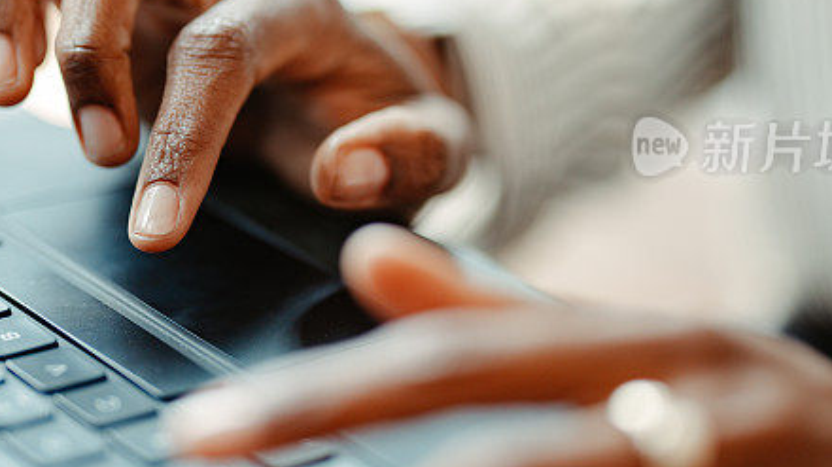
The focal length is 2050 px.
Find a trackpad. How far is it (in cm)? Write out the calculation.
Pixel: (205, 278)
Edges: (8, 214), (360, 331)
Span in the image = sqrt((360 - 8)**2 + (331 - 214)**2) = 371 px
Real span ~ 10.2 cm
Depth = focal length * real span / span in the image = 2050 * 10.2 / 371 = 56.4 cm
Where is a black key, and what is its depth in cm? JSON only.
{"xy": [86, 320], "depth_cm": 52.6}
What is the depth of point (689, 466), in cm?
40.3
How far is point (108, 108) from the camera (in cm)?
62.3
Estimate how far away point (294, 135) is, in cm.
70.1
